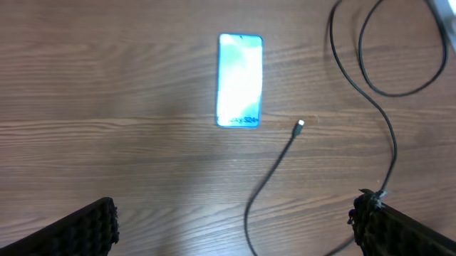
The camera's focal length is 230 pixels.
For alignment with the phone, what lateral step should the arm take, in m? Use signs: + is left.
-0.019
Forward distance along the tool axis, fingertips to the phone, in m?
0.318
